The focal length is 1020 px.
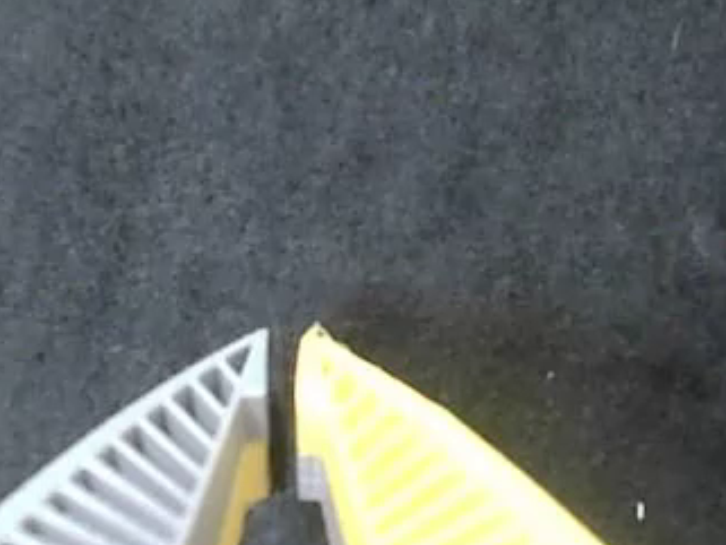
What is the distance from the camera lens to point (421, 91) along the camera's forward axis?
0.460 feet

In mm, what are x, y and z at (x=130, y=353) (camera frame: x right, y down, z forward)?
(-32, 11, 142)

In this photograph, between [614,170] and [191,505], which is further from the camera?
[614,170]

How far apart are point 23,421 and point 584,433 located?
0.08 metres

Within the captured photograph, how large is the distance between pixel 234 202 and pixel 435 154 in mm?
29

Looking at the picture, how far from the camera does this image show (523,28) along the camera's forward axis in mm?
139

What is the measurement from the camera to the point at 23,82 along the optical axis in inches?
5.73

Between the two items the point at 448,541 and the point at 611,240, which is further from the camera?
the point at 611,240

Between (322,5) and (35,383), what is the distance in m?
0.07

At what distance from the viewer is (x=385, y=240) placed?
0.459ft

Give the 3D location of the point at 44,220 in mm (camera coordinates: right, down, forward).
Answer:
(-45, -7, 144)

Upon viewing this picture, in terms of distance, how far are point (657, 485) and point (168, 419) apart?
0.213ft

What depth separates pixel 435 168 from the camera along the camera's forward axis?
0.459ft

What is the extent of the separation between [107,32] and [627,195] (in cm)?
7.6

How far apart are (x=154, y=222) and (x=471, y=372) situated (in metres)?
0.05

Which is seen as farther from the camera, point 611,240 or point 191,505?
point 611,240

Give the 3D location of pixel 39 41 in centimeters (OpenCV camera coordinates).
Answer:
(-4.7, -3.3, 14.6)

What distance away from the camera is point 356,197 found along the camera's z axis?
141 mm

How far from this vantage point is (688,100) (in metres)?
0.14

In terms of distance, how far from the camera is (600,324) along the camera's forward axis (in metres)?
0.14

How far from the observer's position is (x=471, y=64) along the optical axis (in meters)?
0.14
